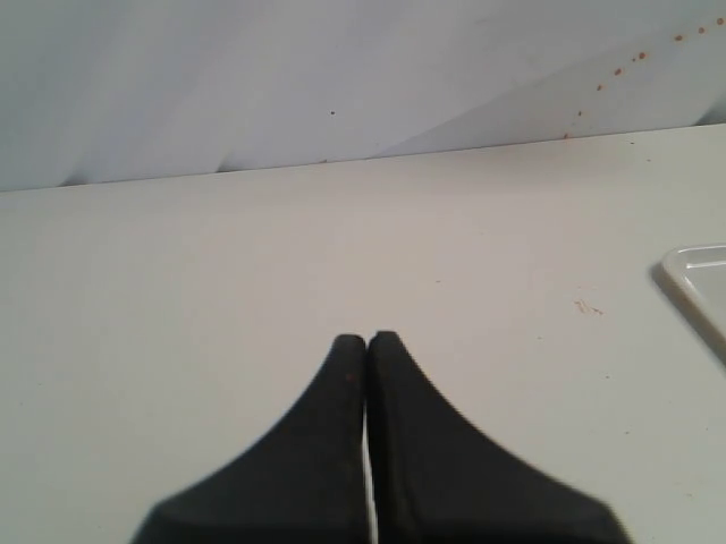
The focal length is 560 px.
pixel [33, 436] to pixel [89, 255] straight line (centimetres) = 21.2
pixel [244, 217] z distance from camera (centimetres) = 55.8
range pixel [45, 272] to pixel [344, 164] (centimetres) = 31.8
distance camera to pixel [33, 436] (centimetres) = 34.6
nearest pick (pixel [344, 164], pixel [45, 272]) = pixel [45, 272]
